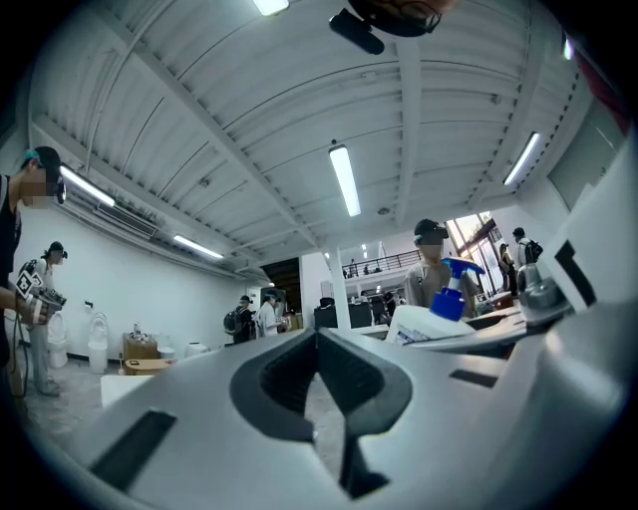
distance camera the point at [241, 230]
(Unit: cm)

Roughly 282.6 cm

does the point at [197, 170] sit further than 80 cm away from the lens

Yes

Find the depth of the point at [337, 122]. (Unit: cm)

Roughly 122.7 cm

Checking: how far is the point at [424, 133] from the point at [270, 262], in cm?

Roughly 399.3 cm

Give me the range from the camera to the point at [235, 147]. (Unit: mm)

Roughly 1288 mm

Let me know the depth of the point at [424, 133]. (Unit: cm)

Roughly 127.0 cm

